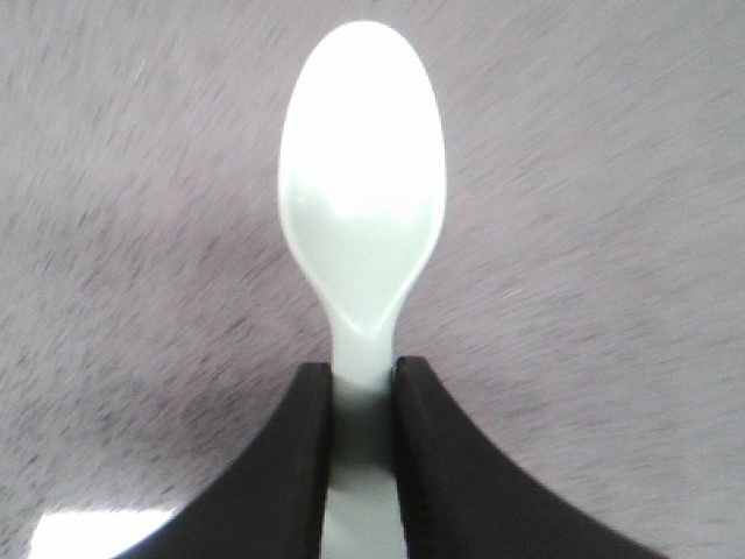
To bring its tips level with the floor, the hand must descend 140 millimetres.
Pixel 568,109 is 0 millimetres above the floor.
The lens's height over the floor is 262 millimetres.
